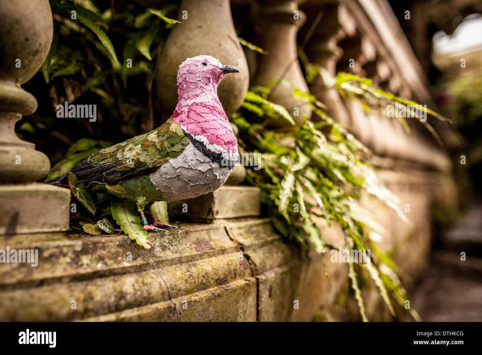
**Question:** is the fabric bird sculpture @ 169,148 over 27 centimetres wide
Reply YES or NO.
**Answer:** NO

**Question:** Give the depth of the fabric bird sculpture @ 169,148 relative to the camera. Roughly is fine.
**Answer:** I'd say 48 centimetres.

